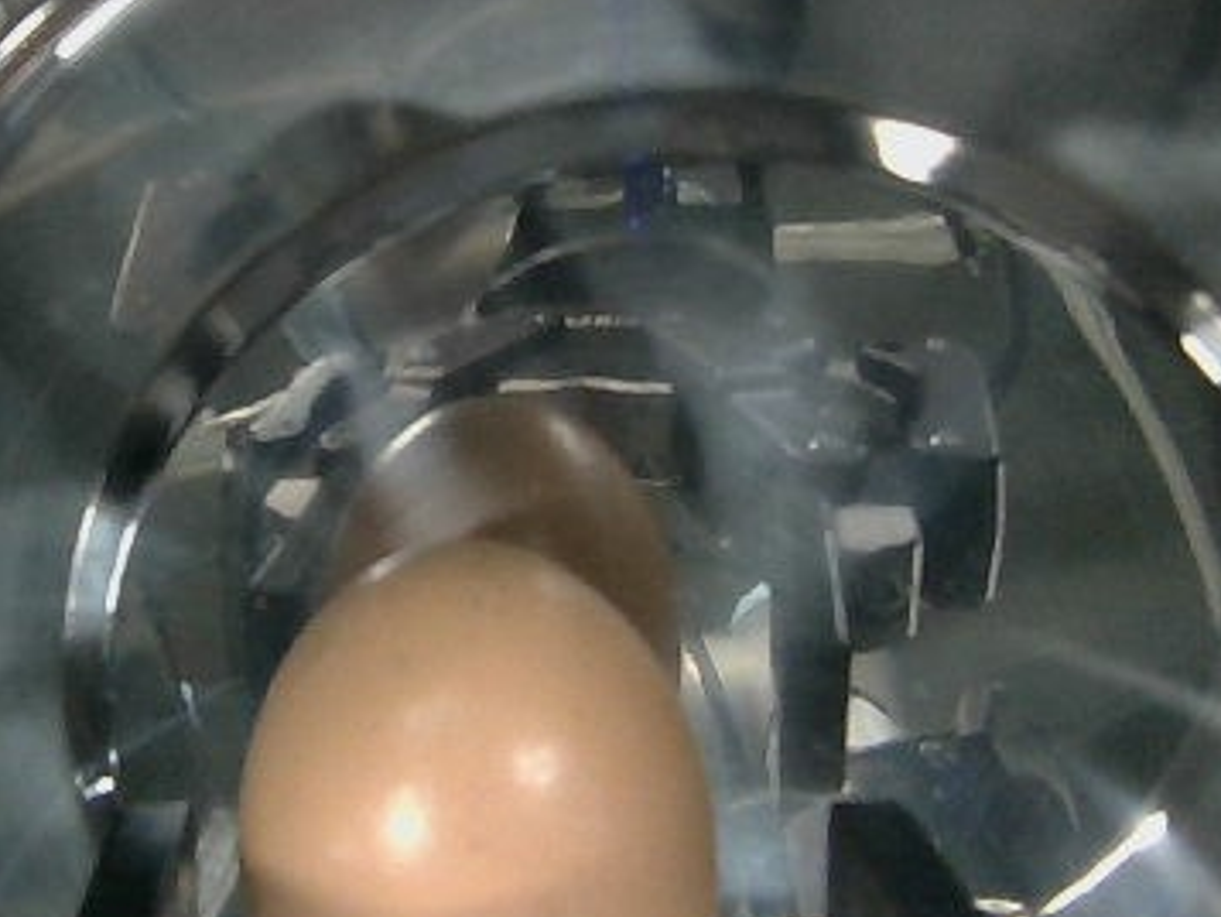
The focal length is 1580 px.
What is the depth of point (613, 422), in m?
0.165
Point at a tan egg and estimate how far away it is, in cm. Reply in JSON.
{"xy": [473, 840], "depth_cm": 12.2}
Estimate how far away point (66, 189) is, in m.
0.162
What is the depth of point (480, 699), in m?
0.128
